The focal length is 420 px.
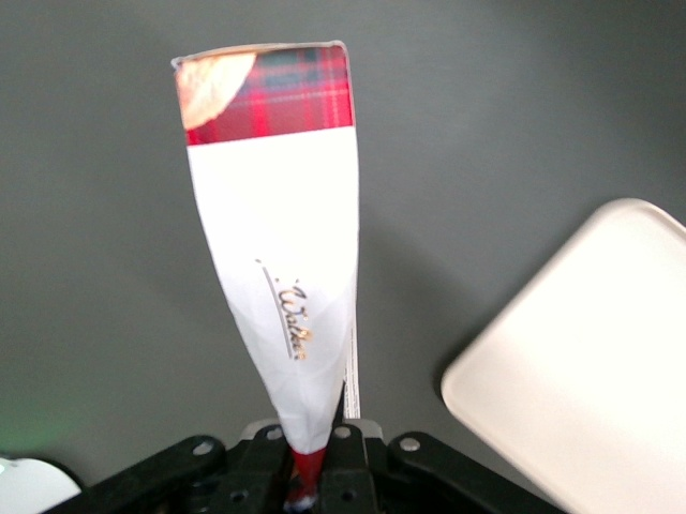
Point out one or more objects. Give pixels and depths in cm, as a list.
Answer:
- tray (600, 365): 39.4 cm
- box (281, 246): 9.0 cm

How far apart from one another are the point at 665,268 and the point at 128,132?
540mm

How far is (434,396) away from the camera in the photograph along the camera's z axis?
0.430m

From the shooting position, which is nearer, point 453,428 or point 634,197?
point 634,197

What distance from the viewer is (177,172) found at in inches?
17.15

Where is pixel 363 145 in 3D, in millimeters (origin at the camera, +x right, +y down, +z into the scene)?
(17, -113, 398)

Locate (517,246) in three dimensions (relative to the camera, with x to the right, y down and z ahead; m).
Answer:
(0.161, -0.015, 0.390)

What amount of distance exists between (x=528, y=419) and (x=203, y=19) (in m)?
0.507

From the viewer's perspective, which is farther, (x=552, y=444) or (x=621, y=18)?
(x=552, y=444)

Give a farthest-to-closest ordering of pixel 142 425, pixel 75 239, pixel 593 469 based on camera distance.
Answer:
1. pixel 142 425
2. pixel 75 239
3. pixel 593 469

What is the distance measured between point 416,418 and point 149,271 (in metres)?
0.333

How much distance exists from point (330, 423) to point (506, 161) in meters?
0.335

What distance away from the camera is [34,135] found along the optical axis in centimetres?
45.7

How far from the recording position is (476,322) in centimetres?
40.9

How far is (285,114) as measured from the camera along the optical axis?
8.4cm

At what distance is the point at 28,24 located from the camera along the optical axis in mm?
433

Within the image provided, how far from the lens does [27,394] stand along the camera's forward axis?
20.80 inches

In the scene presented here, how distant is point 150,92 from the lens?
424 mm
